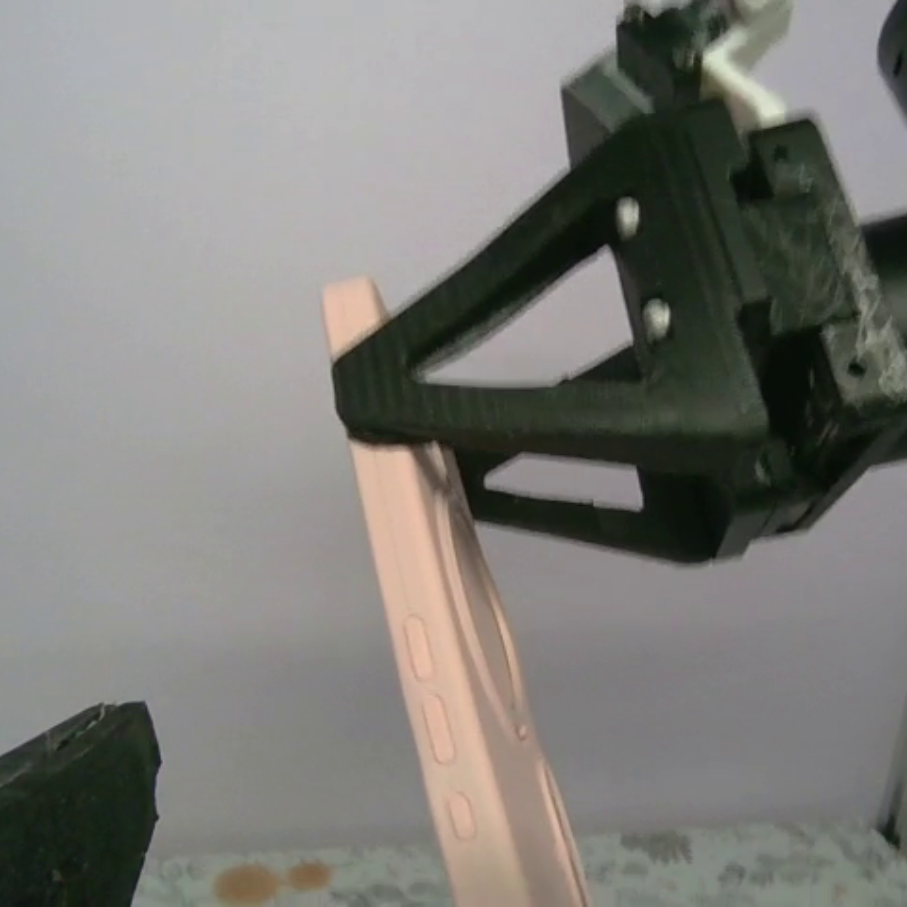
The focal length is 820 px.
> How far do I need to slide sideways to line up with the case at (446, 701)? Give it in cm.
Left: 1.5 cm
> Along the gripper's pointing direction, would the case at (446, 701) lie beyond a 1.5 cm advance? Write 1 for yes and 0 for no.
1
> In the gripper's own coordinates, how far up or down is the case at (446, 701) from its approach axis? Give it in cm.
Down: 2.5 cm
